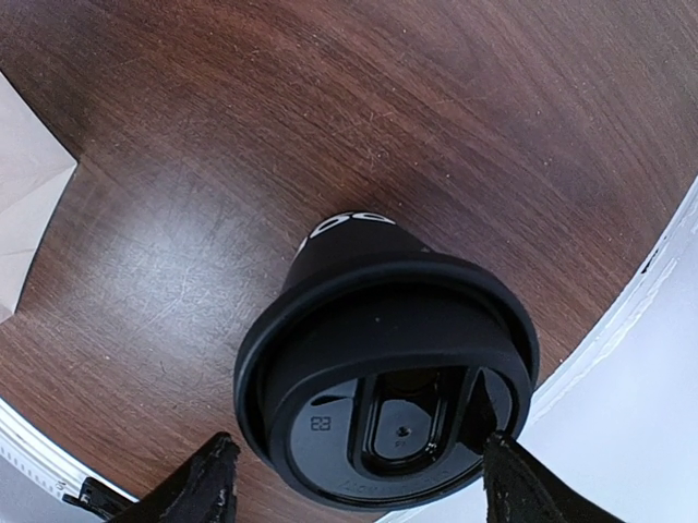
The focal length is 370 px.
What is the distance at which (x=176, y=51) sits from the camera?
161 mm

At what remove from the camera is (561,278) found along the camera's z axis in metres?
0.208

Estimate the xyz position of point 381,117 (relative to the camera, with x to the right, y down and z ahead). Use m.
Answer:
(0.014, -0.072, 0.177)

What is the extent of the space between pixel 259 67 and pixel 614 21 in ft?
0.708

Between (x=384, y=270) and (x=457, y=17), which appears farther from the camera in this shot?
(x=457, y=17)

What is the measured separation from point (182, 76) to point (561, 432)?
1.191 ft

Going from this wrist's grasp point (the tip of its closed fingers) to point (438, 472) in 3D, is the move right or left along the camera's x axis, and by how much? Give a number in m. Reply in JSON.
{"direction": "right", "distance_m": 0.025}

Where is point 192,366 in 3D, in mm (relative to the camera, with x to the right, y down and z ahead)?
(-107, 71, 221)

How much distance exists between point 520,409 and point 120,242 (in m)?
0.221

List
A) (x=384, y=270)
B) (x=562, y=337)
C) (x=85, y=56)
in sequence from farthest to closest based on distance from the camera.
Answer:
(x=562, y=337) > (x=85, y=56) > (x=384, y=270)

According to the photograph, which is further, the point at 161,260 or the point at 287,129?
the point at 161,260

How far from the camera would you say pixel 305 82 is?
17.0 cm

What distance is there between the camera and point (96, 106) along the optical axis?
167mm

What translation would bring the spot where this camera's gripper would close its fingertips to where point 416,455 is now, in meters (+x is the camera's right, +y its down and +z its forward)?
(0.016, 0.003, 0.005)

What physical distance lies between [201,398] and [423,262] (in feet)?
0.684

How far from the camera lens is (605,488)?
0.181 m

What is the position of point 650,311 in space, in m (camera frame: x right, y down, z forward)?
(0.243, 0.043, 0.234)

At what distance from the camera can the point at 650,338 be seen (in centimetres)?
22.2

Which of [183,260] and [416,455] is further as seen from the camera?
[183,260]

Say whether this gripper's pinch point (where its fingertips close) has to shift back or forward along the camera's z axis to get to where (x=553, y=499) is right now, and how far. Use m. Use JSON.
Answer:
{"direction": "back", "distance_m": 0.036}

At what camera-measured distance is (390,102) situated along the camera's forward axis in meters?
0.175

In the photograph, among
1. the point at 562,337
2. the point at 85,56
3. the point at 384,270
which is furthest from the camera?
the point at 562,337

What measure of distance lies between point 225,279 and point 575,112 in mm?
224

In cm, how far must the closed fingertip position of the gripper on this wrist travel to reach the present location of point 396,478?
1.5

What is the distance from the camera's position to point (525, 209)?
0.636 feet

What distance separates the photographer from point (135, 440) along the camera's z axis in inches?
9.66

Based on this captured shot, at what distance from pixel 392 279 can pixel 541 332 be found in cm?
17.8
